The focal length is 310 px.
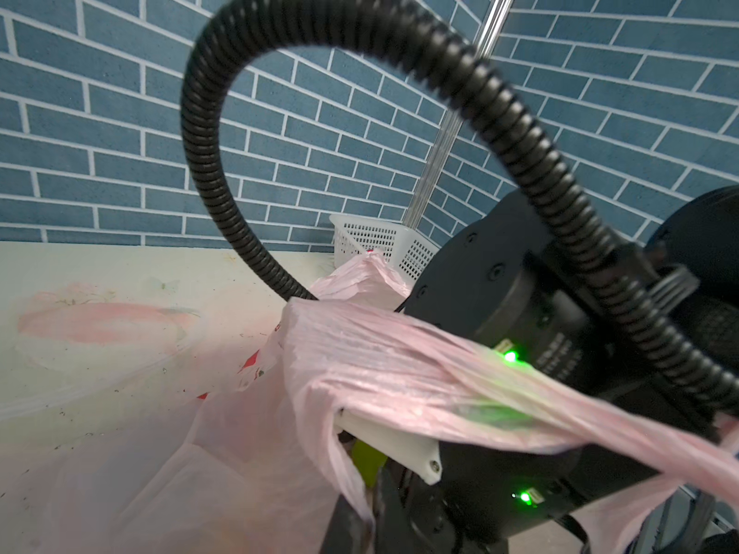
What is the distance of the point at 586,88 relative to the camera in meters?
0.613

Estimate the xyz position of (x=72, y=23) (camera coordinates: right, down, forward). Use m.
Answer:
(-0.366, -0.293, 0.401)

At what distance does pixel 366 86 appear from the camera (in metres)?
0.660

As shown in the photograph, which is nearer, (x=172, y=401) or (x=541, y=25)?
(x=172, y=401)

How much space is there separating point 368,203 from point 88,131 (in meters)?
0.539

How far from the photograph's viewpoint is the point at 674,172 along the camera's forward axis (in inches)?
20.59

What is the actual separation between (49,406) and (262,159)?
470mm

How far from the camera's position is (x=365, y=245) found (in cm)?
78.8

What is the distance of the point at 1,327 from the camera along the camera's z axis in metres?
0.322

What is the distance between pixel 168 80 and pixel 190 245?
0.840 feet

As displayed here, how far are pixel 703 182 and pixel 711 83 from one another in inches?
5.30

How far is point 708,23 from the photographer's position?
0.494 meters

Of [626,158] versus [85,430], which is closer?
[85,430]

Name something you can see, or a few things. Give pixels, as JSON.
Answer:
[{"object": "stretched handle", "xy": [413, 369]}]

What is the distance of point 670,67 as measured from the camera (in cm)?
52.6

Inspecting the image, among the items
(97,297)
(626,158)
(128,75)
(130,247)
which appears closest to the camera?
(97,297)

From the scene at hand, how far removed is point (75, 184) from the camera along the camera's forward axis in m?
0.470

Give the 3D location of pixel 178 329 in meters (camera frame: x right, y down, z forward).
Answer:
(-0.252, 0.066, 0.405)
